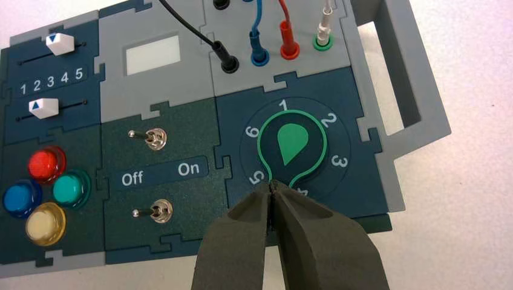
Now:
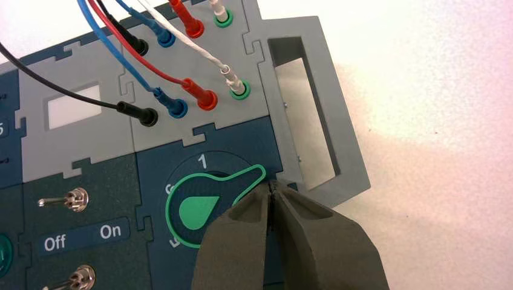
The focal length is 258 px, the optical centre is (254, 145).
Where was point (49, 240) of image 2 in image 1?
[127, 176]
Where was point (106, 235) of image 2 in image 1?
[184, 173]
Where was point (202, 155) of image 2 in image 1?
[283, 100]
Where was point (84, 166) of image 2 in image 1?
[163, 109]
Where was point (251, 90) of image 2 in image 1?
[333, 43]
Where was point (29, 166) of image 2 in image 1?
[107, 108]
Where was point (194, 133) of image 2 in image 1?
[275, 80]
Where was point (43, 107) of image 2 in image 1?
[122, 55]
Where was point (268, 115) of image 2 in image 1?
[349, 66]
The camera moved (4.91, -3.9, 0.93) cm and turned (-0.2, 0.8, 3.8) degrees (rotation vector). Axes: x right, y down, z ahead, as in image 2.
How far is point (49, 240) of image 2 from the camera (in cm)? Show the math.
In image 1: (127, 176)
Lens distortion: small
Without the rotation = (127, 176) rotated by (0.2, -0.8, -3.8) degrees = (125, 184)
Parallax in x = 125 - 49 = 76 px
Pixels from centre = 125 - 254 = -129 px
Depth = (focal length · move right - pixels from centre · move ahead) / parallax = (258 · 4.91 - (-129) · 0.93) / 76 = (1266.78 - (-119.97)) / 76 = 1386.75 / 76 = 18.2 cm
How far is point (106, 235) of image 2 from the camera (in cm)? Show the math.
In image 1: (184, 173)
Lens distortion: small
Without the rotation = (184, 173) rotated by (0.2, -0.8, -3.8) degrees = (182, 177)
Parallax in x = 182 - 106 = 76 px
Pixels from centre = 182 - 254 = -72 px
Depth = (focal length · move right - pixels from centre · move ahead) / parallax = (258 · 4.91 - (-72) · 0.93) / 76 = (1266.78 - (-66.96)) / 76 = 1333.74 / 76 = 17.5 cm
